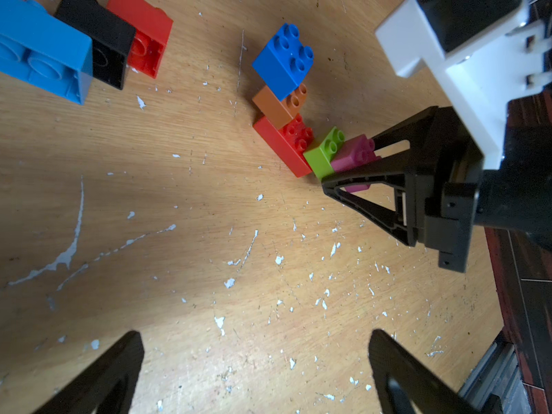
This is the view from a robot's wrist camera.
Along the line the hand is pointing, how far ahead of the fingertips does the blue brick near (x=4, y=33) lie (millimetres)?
57 millimetres.
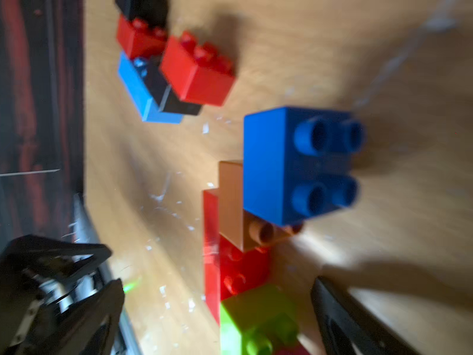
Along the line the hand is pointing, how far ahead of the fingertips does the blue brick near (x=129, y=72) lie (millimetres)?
103 millimetres.
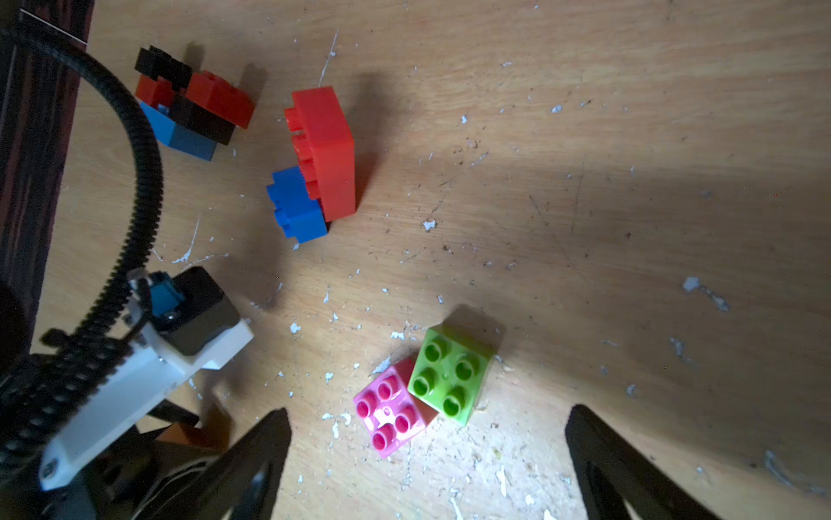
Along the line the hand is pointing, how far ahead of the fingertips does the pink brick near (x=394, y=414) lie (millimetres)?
34 millimetres.
